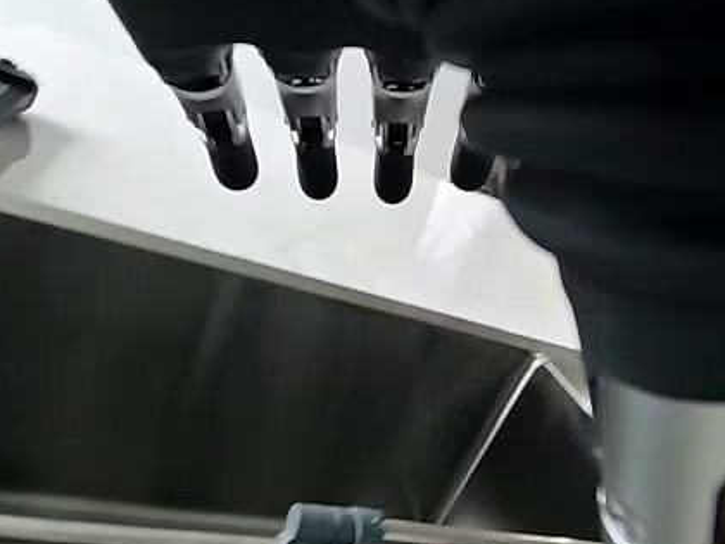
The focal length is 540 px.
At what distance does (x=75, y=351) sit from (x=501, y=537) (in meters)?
0.253

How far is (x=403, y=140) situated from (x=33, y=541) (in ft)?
0.567

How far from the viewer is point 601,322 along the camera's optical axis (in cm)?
6.4

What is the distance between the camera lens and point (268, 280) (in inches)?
13.19

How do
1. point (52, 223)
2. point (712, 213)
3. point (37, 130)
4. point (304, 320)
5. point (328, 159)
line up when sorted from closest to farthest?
point (712, 213)
point (328, 159)
point (52, 223)
point (304, 320)
point (37, 130)

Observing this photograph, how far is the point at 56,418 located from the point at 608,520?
0.332 m

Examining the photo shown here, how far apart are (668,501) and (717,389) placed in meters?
0.022

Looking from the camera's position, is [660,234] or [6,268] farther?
[6,268]

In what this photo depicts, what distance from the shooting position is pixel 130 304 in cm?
32.4

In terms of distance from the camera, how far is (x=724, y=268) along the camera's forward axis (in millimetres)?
50

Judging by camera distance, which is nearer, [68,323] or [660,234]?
[660,234]

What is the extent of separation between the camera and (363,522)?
0.684ft

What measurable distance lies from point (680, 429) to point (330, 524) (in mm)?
149

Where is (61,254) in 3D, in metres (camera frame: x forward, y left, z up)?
(0.306, 0.161, 0.009)

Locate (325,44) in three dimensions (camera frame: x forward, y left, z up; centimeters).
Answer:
(8.4, 0.6, 3.5)

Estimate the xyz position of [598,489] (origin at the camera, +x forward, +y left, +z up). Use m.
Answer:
(0.340, -0.152, -0.141)

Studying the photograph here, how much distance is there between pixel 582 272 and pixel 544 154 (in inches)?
0.56

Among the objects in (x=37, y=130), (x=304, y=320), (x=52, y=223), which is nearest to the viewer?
(x=52, y=223)

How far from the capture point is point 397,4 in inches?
2.43

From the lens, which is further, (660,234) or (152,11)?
(152,11)

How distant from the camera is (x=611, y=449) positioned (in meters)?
0.076

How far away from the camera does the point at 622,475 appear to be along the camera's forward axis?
7.7 centimetres

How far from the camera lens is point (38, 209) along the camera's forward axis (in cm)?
30.6
